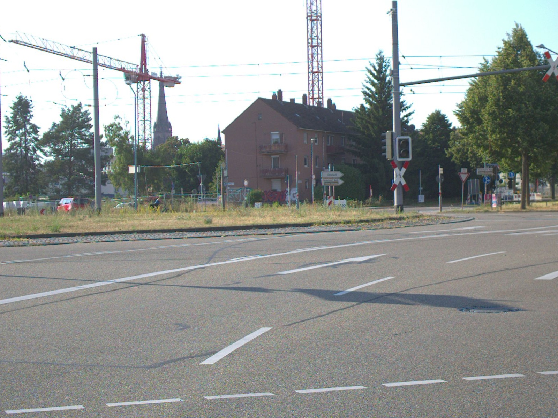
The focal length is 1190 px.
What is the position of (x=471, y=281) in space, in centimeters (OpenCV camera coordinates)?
(298, 112, 1848)

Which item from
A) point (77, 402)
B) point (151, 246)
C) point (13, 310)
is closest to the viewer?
point (77, 402)

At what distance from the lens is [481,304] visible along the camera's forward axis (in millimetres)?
15221

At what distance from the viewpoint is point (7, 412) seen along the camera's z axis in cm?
815

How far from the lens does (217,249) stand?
1051 inches

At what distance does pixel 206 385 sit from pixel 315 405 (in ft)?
3.66

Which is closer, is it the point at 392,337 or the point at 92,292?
the point at 392,337

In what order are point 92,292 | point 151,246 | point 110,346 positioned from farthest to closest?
point 151,246 → point 92,292 → point 110,346

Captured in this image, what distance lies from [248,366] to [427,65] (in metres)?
39.3

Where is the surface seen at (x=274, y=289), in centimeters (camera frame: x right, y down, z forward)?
(-7, 117, 1740)

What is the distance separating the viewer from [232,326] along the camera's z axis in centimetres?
1306

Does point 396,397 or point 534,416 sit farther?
point 396,397

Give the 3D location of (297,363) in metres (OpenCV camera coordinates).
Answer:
(0.16, 1.33, 10.34)

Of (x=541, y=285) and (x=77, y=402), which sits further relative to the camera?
(x=541, y=285)

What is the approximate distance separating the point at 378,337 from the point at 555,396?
11.5ft

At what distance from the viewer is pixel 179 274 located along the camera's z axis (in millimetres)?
20224

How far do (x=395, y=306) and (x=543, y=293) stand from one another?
2.62m

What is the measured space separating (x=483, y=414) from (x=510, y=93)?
7051cm

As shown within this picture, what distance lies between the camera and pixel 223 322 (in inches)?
529

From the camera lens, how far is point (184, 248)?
26957 mm

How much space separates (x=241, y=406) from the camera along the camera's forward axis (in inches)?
328

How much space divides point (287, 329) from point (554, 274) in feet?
25.7

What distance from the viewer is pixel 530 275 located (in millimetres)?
19293
